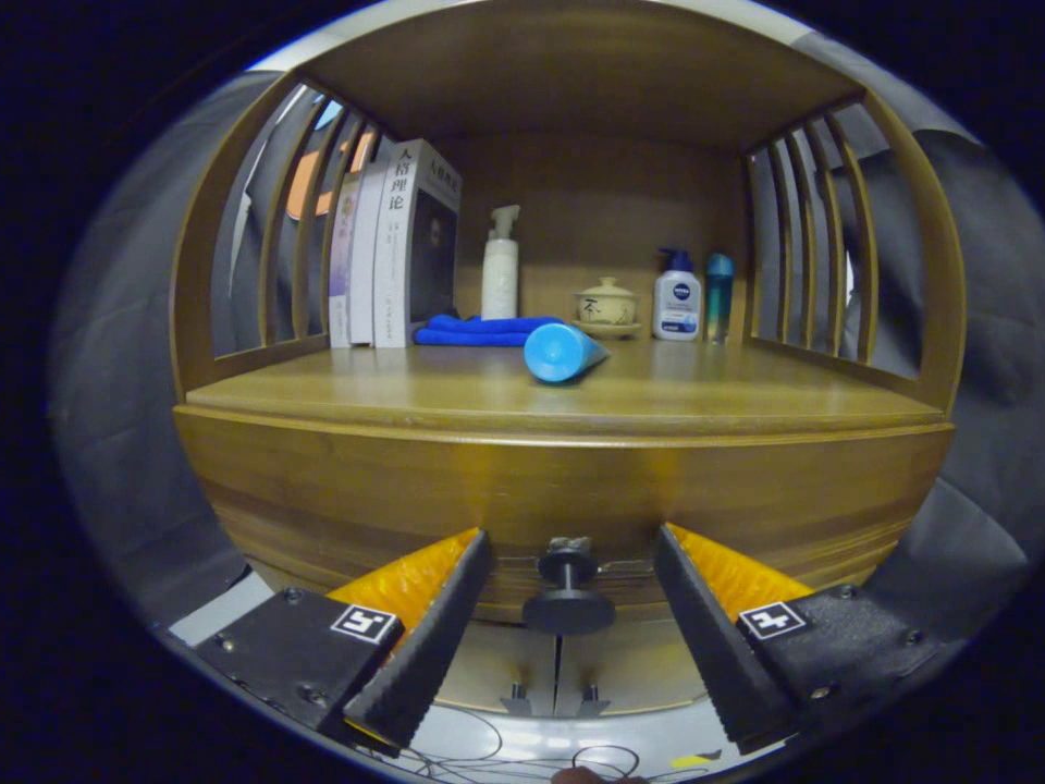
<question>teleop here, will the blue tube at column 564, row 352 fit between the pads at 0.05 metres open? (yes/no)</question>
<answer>yes</answer>
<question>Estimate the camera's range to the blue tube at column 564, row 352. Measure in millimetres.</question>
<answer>Somewhere near 171 millimetres.</answer>
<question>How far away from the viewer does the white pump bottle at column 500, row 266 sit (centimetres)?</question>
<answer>About 39.7 centimetres.</answer>
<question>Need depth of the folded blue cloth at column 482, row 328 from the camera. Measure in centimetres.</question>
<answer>Estimated at 33.1 centimetres.</answer>
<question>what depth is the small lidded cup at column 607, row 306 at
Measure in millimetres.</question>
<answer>Around 385 millimetres.</answer>
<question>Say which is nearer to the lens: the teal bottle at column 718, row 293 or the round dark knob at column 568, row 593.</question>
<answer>The round dark knob, by the look of it.</answer>
